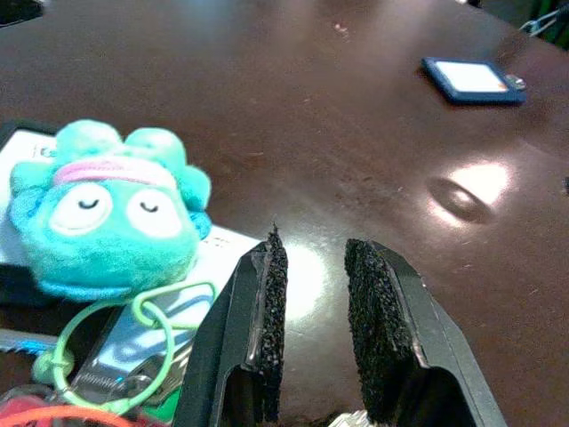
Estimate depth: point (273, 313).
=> roughly 0.080 m
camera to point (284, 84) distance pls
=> roughly 0.331 m
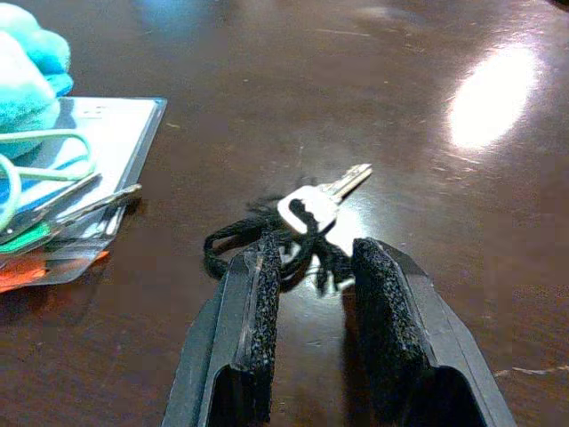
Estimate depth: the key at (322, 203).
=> roughly 0.152 m
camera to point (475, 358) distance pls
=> roughly 0.066 m
